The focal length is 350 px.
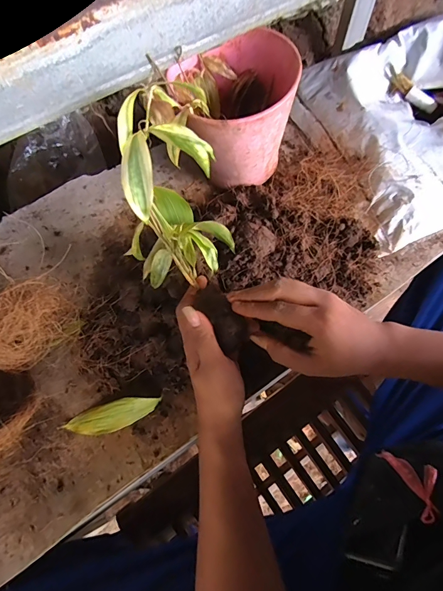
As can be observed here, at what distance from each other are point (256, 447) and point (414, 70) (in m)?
0.670

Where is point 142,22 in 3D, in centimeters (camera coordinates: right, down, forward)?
(-7.2, -24.9, 32.0)

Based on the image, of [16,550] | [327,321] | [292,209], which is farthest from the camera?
[292,209]

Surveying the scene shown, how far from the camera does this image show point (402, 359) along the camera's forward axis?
1.116 feet

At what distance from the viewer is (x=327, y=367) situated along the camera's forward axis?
0.336 meters

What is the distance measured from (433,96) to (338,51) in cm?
57.9

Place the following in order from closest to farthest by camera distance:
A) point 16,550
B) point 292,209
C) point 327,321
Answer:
point 327,321 < point 16,550 < point 292,209

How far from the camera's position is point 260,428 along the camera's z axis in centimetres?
57.0

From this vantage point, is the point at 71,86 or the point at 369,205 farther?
the point at 369,205

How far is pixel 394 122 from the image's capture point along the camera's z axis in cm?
49.3

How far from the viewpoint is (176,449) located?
0.388m

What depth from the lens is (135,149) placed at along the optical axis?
0.316 metres

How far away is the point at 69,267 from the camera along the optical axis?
470 millimetres

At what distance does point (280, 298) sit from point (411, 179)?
29.9 centimetres

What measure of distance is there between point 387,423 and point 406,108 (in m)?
0.489

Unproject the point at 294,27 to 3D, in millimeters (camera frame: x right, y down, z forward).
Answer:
(204, -747, 975)

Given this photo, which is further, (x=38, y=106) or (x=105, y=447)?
(x=105, y=447)

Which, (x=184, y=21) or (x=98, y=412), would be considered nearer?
(x=184, y=21)

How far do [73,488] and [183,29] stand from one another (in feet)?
1.584

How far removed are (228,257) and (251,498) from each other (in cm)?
26.7

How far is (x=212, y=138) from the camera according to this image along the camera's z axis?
39.5cm

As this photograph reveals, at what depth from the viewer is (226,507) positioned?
1.055ft

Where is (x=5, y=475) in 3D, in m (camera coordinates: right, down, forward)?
(-0.231, 0.193, 0.375)
